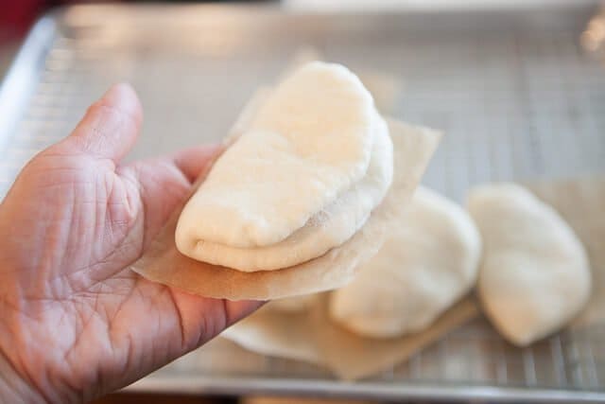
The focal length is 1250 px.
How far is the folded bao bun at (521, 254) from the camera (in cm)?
58.2
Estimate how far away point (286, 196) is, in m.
0.48
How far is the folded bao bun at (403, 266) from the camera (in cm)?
57.5
